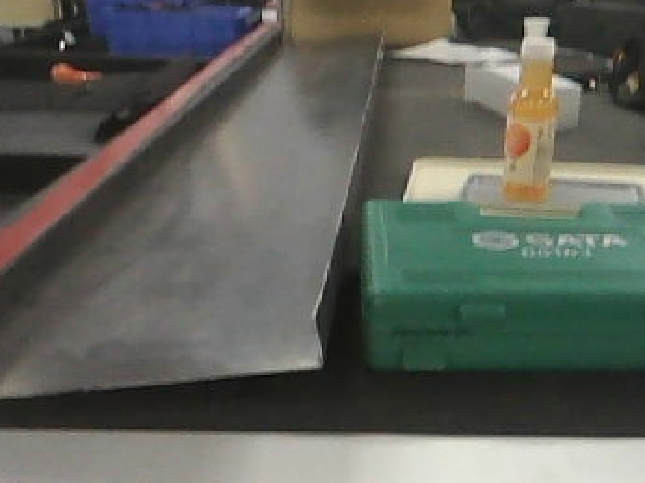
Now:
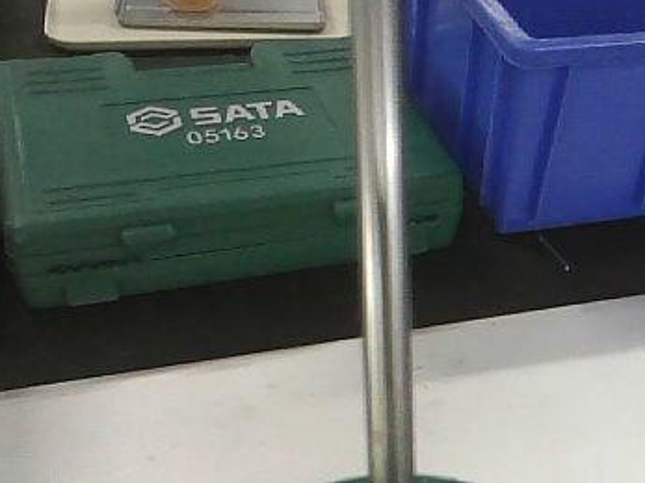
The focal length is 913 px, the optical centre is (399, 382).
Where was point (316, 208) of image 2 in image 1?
[637, 309]
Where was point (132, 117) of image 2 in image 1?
[477, 237]
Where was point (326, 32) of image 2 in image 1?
hidden
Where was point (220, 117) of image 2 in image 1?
[552, 242]
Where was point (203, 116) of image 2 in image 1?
[537, 240]
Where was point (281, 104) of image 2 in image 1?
[608, 237]
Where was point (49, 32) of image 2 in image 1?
[407, 202]
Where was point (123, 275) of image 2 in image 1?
[454, 347]
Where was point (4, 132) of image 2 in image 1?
[375, 237]
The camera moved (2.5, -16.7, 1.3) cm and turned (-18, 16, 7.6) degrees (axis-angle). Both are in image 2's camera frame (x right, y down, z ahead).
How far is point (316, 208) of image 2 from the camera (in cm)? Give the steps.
In image 1: (637, 309)
Lens distortion: small
Without the rotation = (637, 309) rotated by (18, -16, -7.6) degrees = (352, -7)
Disparity in y = -7 - 208 = -215 px
Pixels from centre = -7 - 382 = -389 px
Depth = (focal length * move down - pixels from centre * move ahead) / disparity = (913 * (-16.7) - (-389) * 1.3) / (-215) = (-15247.1 - (-505.7)) / (-215) = -14741.4 / (-215) = 68.6 cm
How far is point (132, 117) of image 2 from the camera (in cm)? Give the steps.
In image 1: (477, 237)
Lens distortion: small
Without the rotation = (477, 237) rotated by (18, -16, -7.6) degrees = (169, -83)
Disparity in y = -83 - 117 = -200 px
Pixels from centre = -83 - 382 = -465 px
Depth = (focal length * move down - pixels from centre * move ahead) / disparity = (913 * (-16.7) - (-465) * 1.3) / (-200) = (-15247.1 - (-604.5)) / (-200) = -14642.6 / (-200) = 73.2 cm
